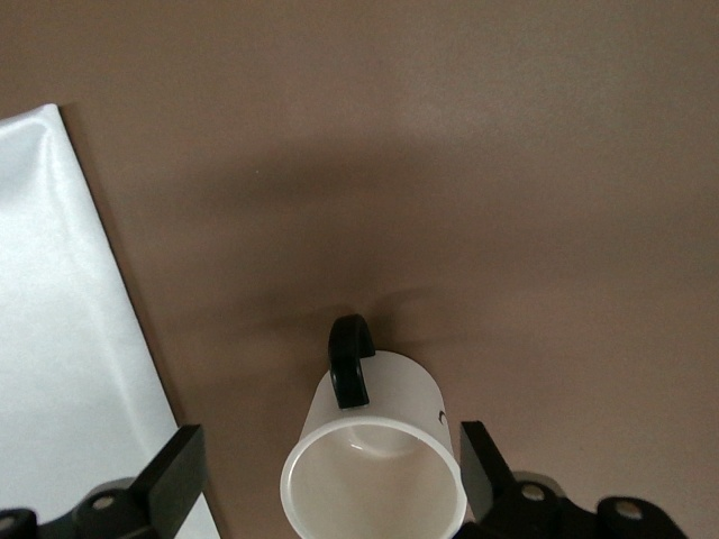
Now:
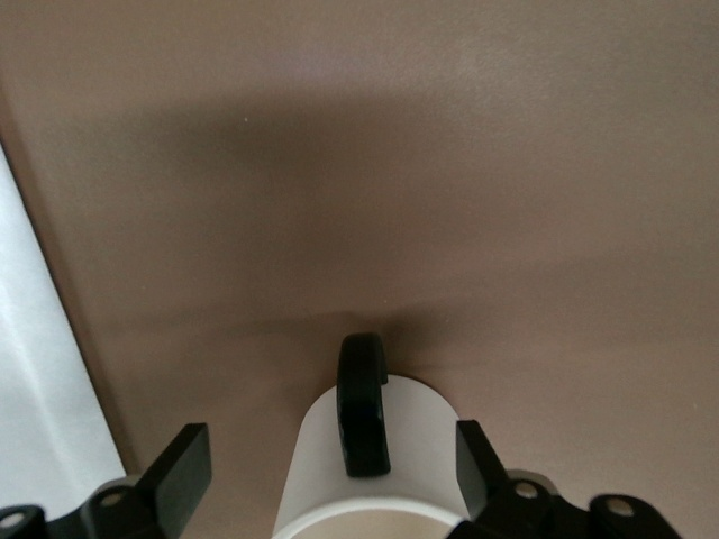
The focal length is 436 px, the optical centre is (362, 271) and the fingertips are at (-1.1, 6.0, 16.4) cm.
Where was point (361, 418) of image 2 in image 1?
[345, 365]
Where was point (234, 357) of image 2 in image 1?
[260, 346]
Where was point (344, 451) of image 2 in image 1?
[337, 396]
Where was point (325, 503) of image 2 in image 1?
[321, 425]
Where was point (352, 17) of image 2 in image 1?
[323, 96]
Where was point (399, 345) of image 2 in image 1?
[384, 326]
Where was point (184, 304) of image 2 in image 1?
[222, 309]
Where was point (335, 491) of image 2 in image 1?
[330, 418]
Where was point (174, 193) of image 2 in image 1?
[211, 228]
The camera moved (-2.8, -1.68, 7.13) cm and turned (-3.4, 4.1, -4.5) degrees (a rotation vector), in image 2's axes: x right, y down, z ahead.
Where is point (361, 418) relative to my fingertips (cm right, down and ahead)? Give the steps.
Match in image 1: (345, 365)
Lens distortion: small
Corrected for the turn = (345, 365) rotated by (3.4, -4.1, 4.5) degrees = (308, 336)
Parallax in y = 336 - 418 = -82 px
Pixels from centre = 336 - 271 = 65 px
Depth = (focal length · move down - pixels from centre · move ahead) / parallax = (436 · (-1.68) - 65 · 7.13) / (-82) = (-732.48 - 463.45) / (-82) = -1195.93 / (-82) = 14.6 cm
Right of the camera = (x - centre x) · depth / focal length = (361 - 362) · 14.6 / 436 = 0.0 cm
Down from the camera = (y - centre y) · depth / focal length = (418 - 271) · 14.6 / 436 = 4.9 cm
From the fingertips = (right, down, depth) - fingertips = (0.0, 4.9, 14.6) - (-1.1, 6.0, 16.4) = (1.1, -1.1, -1.8) cm
Between the fingers? maybe
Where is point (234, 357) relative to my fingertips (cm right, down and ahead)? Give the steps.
Match in image 1: (260, 346)
Lens distortion: small
Corrected for the turn = (260, 346) rotated by (3.4, -4.1, 4.5) degrees = (223, 311)
Parallax in y = 311 - 357 = -46 px
Pixels from centre = 311 - 271 = 40 px
Depth = (focal length · move down - pixels from centre · move ahead) / parallax = (436 · (-1.68) - 40 · 7.13) / (-46) = (-732.48 - 285.2) / (-46) = -1017.68 / (-46) = 22.1 cm
Right of the camera = (x - centre x) · depth / focal length = (234 - 362) · 22.1 / 436 = -6.5 cm
Down from the camera = (y - centre y) · depth / focal length = (357 - 271) · 22.1 / 436 = 4.4 cm
From the fingertips = (right, down, depth) - fingertips = (-6.5, 4.4, 22.1) - (-1.1, 6.0, 16.4) = (-5.4, -1.6, 5.7) cm
Between the fingers? no
